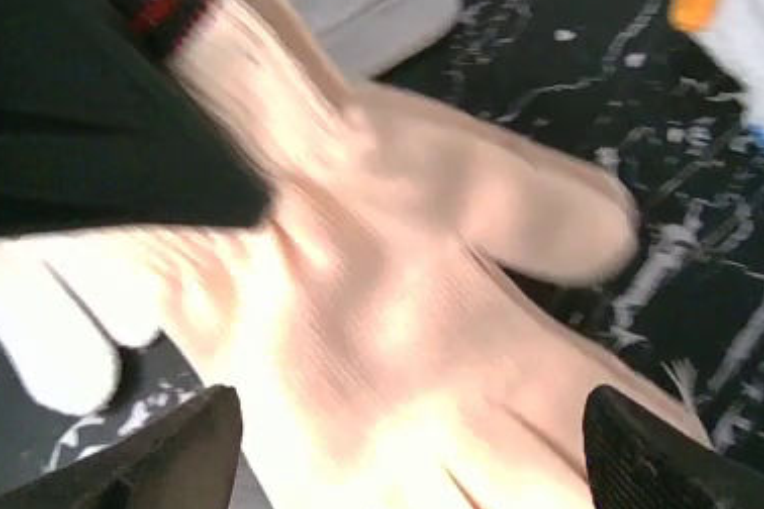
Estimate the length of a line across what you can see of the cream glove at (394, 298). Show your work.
Physical span ≈ 13.1 cm
Opposite edges: (273, 502), (496, 128)
Apparent span = √((496 − 273)² + (502 − 128)²) = 435 px
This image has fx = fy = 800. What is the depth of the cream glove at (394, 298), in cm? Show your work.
Depth = focal length × physical span ÷ apparent span = 800 × 13.1 ÷ 435 = 24.1 cm
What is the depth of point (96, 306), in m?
0.298
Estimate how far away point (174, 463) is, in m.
0.108
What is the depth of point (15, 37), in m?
0.148
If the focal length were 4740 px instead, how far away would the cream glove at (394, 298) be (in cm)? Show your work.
Depth = focal length × physical span ÷ apparent span = 4740 × 13.1 ÷ 435 = 142.7 cm
